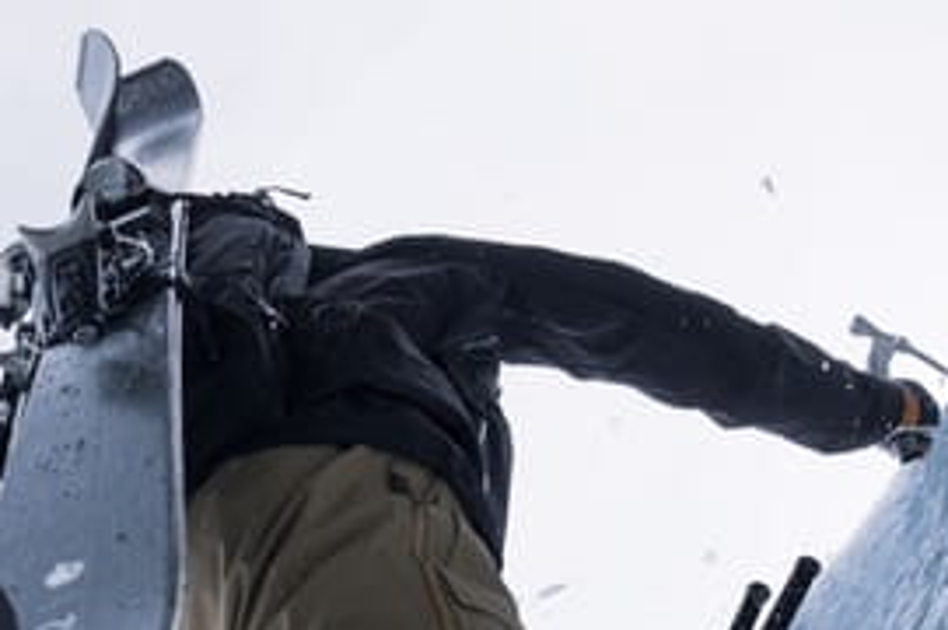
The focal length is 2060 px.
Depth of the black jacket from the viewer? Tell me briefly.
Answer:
Somewhere near 2.04 meters.
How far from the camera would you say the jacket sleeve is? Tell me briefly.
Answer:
2.25 meters.
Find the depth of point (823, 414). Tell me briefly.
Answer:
About 2.31 meters from the camera.
